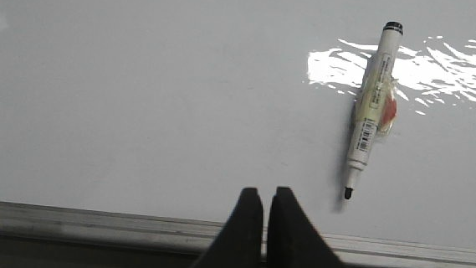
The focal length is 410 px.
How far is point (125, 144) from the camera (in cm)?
31.2
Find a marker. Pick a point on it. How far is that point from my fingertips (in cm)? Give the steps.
Where the fingertips would meet: at (266, 217), depth ~ 11.6 cm
Marker: at (372, 112), depth ~ 29.8 cm
Forward = object depth - fingertip depth = 29.8 - 11.6 = 18.2 cm
Right of the fingertips ~ 7.6 cm
Down from the fingertips ~ -2.4 cm
Straight-line distance = sqrt(forward**2 + right**2 + down**2) = sqrt(18.2**2 + 7.6**2 + (-2.4)**2) = 19.9 cm
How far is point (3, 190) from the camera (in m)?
0.300
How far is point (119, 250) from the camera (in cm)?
28.2
